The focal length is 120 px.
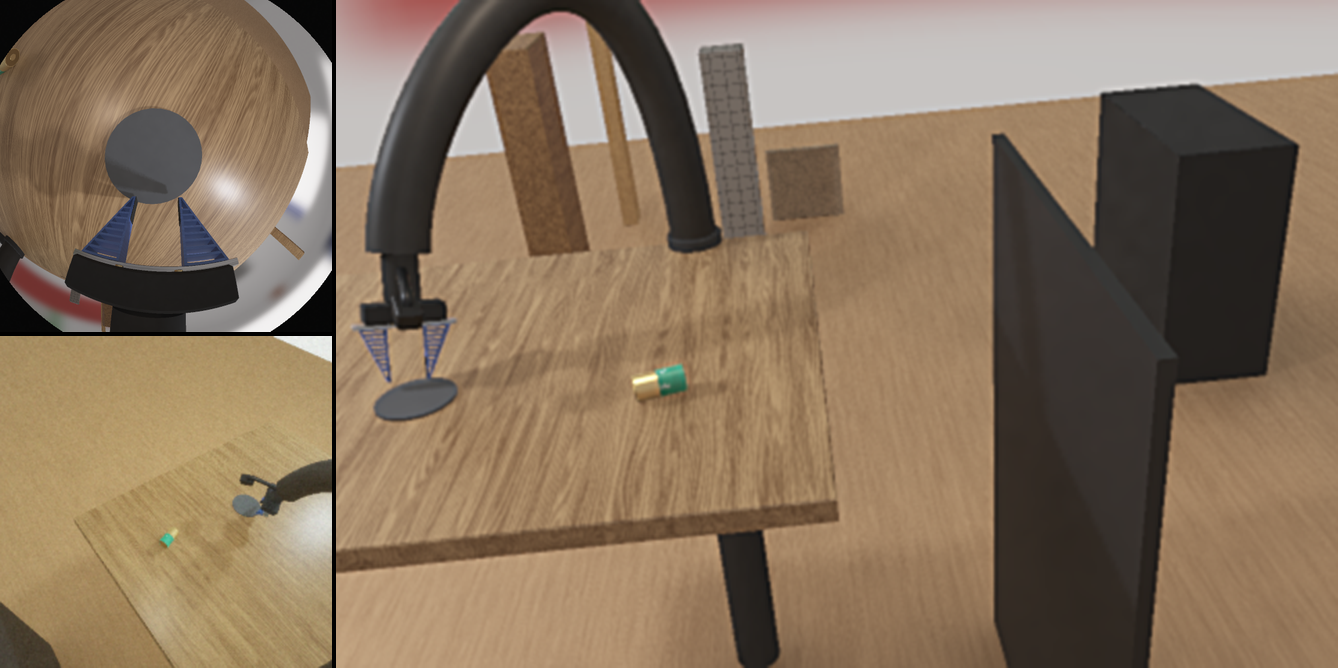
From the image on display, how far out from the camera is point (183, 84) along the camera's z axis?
10.4 centimetres

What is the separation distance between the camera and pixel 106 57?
7.7 cm

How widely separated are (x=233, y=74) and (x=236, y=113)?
0.055m

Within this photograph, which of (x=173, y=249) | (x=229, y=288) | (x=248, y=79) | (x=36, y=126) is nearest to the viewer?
(x=229, y=288)

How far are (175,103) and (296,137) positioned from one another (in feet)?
1.120

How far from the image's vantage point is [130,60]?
0.085 metres

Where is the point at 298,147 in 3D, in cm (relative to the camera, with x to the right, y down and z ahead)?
(37.4, -5.5, 19.3)

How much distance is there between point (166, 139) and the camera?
113 mm

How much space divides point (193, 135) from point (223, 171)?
65 millimetres

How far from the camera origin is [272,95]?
129 millimetres

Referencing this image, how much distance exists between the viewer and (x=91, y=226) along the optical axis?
12.7cm

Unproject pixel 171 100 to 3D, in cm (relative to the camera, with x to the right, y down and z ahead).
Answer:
(0.5, -6.3, 10.6)

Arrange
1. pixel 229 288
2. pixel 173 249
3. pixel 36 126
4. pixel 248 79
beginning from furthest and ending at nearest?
pixel 173 249, pixel 248 79, pixel 36 126, pixel 229 288

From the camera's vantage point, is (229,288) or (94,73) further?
(94,73)

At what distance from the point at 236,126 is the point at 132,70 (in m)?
0.136

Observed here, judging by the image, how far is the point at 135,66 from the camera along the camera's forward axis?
88 mm

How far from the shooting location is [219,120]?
0.123 m

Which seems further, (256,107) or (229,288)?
(256,107)

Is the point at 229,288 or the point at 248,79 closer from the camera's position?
the point at 229,288

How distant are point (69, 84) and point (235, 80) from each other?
19.4cm

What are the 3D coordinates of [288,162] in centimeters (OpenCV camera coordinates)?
(30.8, -0.9, 19.2)

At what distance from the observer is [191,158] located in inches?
4.88

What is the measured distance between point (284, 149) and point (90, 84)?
13.63 inches
